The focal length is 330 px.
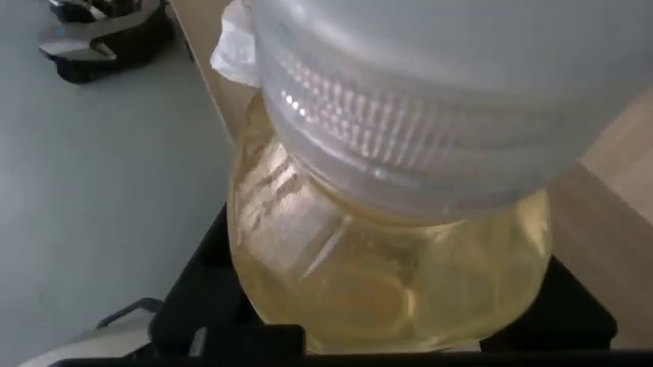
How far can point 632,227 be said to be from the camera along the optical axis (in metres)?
0.459

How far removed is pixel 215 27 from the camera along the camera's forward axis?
76.6cm

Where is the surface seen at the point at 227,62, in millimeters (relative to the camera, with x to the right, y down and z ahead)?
(-176, -214, 595)

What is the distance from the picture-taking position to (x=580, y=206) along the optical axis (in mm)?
478

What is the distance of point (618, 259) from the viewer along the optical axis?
433 millimetres

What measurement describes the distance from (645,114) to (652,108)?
10mm

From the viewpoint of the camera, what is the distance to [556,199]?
1.586 feet

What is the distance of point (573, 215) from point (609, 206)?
60 millimetres

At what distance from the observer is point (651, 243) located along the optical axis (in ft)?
1.460

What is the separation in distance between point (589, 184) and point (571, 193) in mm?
38

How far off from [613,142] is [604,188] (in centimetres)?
7.2

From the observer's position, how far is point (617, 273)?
0.422 m

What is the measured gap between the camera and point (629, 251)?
1.439 feet

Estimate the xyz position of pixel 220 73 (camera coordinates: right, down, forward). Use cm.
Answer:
(-19.4, -20.2, 62.1)

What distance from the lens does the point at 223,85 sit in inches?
25.03

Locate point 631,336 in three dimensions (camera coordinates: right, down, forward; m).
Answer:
(0.351, 0.178, 0.380)

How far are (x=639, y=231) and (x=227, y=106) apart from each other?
2.171 ft
